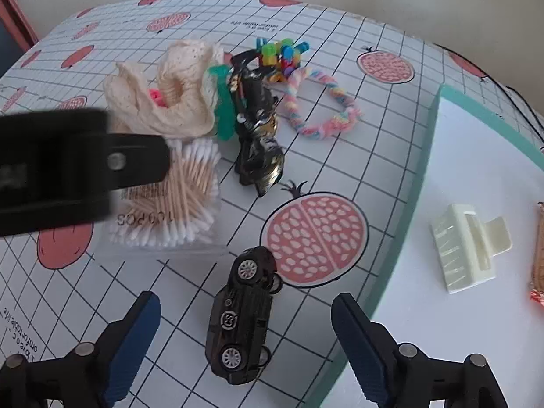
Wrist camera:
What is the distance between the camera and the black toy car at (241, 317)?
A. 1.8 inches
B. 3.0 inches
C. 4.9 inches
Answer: C
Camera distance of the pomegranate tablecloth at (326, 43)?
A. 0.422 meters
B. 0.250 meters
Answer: B
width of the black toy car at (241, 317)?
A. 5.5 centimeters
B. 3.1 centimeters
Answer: B
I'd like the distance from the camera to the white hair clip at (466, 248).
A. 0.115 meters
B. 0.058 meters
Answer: A
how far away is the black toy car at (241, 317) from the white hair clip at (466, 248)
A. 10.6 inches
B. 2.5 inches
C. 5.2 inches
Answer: C
